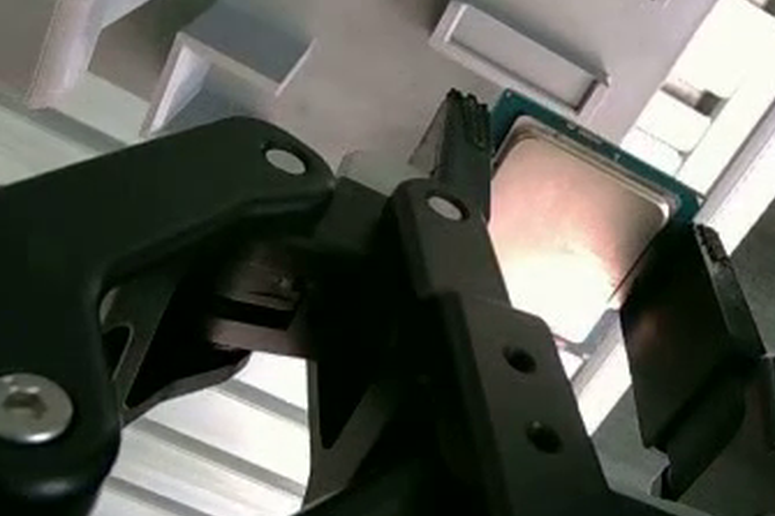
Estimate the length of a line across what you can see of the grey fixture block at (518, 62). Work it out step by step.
Actual size ≈ 5.7 cm
Opposite edges: (439, 19), (595, 105)
Apparent size = √((595 - 439)² + (105 - 19)²) = 178 px
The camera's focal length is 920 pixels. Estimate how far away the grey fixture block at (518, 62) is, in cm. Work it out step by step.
Distance from the camera = focal length × actual size / apparent size = 920 × 5.7 / 178 = 29.5 cm
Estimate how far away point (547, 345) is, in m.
0.10
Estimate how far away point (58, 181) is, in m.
0.09
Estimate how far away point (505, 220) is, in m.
0.15
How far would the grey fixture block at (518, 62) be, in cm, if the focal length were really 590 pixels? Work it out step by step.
Distance from the camera = focal length × actual size / apparent size = 590 × 5.7 / 178 = 18.9 cm
